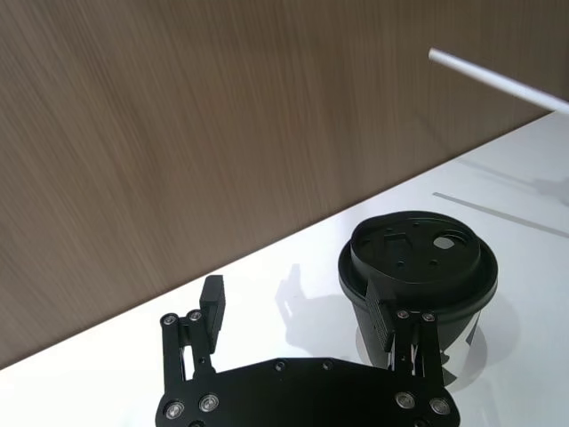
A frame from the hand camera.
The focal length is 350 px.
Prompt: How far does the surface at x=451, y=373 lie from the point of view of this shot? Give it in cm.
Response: The camera is 23.4 centimeters from the surface at x=451, y=373.

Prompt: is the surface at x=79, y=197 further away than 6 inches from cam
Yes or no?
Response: Yes.

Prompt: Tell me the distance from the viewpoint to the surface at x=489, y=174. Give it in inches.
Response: It's 18.6 inches away.

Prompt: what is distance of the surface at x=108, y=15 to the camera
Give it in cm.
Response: 26.4 centimeters from the camera.

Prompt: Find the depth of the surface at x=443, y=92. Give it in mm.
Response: Looks like 454 millimeters.

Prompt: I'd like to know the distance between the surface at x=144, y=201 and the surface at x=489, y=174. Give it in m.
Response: About 0.436 meters apart.

